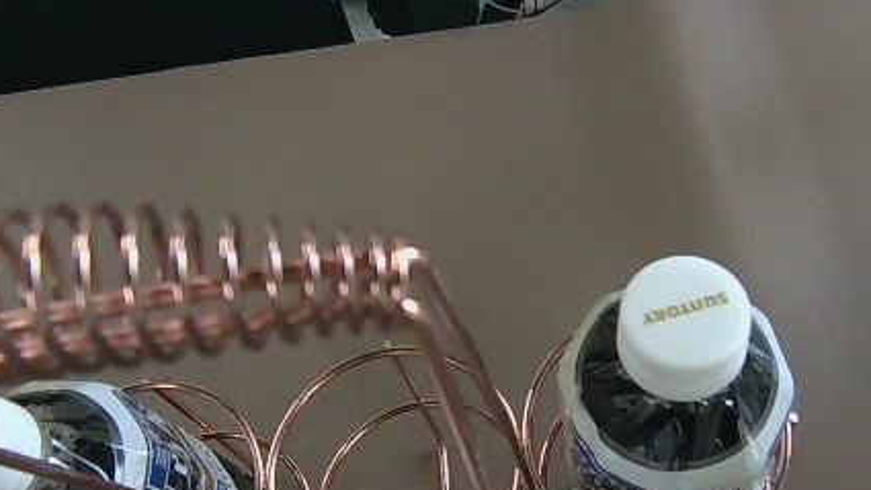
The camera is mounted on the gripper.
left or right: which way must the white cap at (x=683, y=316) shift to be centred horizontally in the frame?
Left

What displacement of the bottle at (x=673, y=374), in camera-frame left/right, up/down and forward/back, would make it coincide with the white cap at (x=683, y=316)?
Right by 0.2 centimeters, up by 1.3 centimeters and back by 0.1 centimeters

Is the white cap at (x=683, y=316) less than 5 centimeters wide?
Yes

